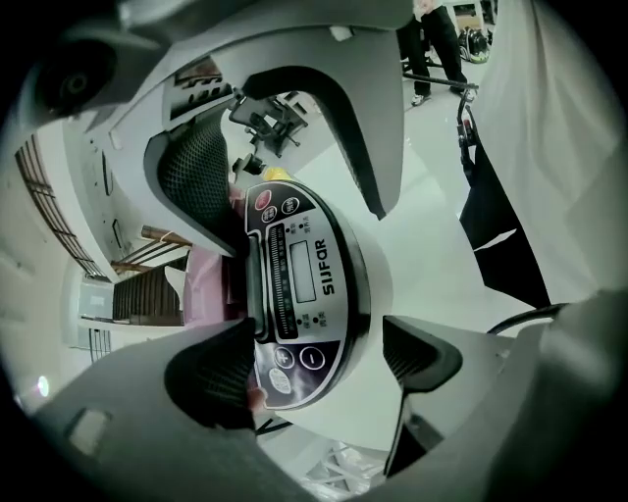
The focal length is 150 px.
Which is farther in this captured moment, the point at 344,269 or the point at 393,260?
the point at 393,260

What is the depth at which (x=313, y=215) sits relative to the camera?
0.344 feet

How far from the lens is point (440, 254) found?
0.20m

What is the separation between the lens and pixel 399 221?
0.25 meters

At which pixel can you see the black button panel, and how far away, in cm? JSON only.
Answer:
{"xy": [297, 371], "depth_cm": 8.0}

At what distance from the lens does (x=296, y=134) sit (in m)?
1.89

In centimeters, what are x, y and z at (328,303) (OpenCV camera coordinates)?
(0.7, 3.4, 8.4)

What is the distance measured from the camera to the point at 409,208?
243 millimetres

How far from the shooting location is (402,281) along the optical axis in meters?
0.23

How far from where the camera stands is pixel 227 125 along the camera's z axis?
1655 millimetres

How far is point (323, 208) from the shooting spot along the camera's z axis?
0.10 meters

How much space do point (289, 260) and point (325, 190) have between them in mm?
321

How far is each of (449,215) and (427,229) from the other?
0.05 meters

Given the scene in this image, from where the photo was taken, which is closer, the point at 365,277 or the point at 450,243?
the point at 365,277

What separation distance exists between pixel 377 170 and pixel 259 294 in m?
0.11

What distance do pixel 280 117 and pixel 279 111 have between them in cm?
8.6

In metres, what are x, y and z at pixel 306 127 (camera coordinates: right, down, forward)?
(-0.147, -1.708, 1.798)

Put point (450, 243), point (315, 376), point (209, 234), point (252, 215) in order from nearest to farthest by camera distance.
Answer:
1. point (315, 376)
2. point (209, 234)
3. point (252, 215)
4. point (450, 243)
